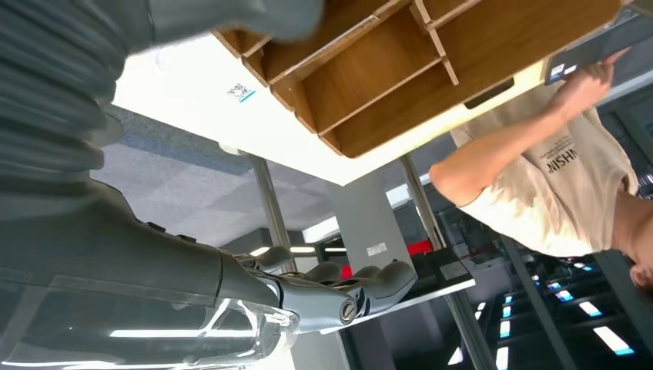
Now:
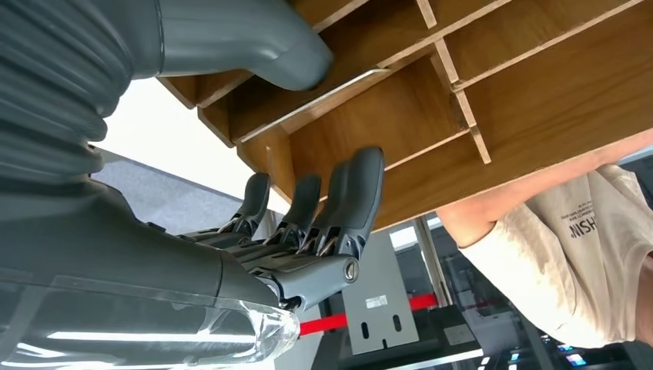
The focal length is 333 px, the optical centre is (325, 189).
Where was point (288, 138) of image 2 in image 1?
[301, 82]
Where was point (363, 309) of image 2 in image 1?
[365, 257]
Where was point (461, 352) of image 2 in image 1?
[455, 284]
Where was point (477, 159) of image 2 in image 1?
[449, 82]
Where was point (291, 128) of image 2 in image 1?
[303, 74]
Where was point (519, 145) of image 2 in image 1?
[479, 70]
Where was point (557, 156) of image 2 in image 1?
[506, 75]
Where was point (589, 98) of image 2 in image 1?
[528, 30]
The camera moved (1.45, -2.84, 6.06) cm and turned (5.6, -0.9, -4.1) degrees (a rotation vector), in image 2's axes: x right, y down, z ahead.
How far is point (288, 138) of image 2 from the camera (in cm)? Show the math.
In image 1: (301, 82)
Lens distortion: small
Without the rotation = (301, 82) rotated by (-5.6, 0.9, 4.1) degrees = (313, 116)
Shift in x = 313 - 288 = 25 px
Pixels from centre = 313 - 325 = -12 px
Depth = (focal length · move right - pixels from centre · move ahead) / shift = (333 · 1.45 - (-12) · 6.06) / 25 = (482.85 - (-72.72)) / 25 = 555.57 / 25 = 22.2 cm
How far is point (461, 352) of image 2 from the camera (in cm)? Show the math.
In image 1: (455, 284)
Lens distortion: small
Without the rotation = (455, 284) rotated by (-5.6, 0.9, 4.1) degrees = (457, 331)
Shift in y = 331 - 352 = -21 px
Pixels from centre = 331 - 189 = 142 px
Depth = (focal length · move down - pixels from centre · move ahead) / shift = (333 · (-2.84) - 142 · 6.06) / (-21) = (-945.72 - 860.52) / (-21) = -1806.24 / (-21) = 86.0 cm
